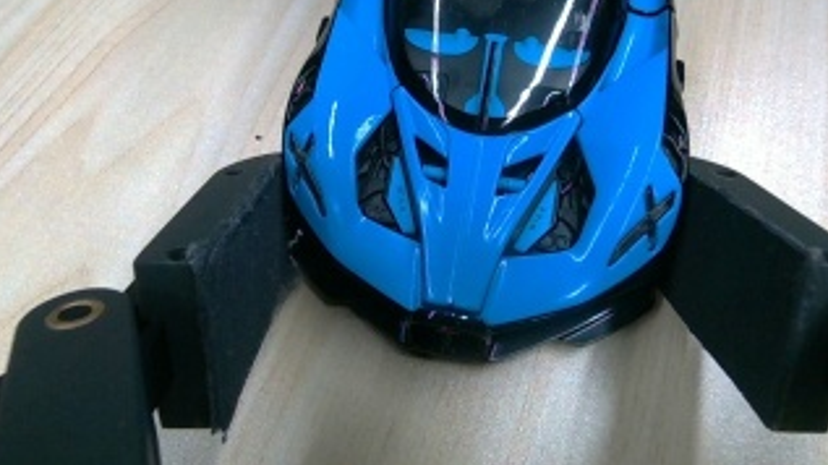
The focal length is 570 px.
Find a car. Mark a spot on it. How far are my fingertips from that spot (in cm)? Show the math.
Where the fingertips would meet: pixel (468, 192), depth ≈ 11.4 cm
Car: pixel (487, 134), depth ≈ 8.4 cm
Forward = object depth - fingertip depth = 8.4 - 11.4 = -3.0 cm
Right of the fingertips ≈ 0.0 cm
Down from the fingertips ≈ -1.0 cm
Distance = √(forward² + right² + down²) = √((-3.0)² + 0.0² + (-1.0)²) = 3.2 cm
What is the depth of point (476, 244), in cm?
7.9
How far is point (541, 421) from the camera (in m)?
0.09
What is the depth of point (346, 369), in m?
0.10
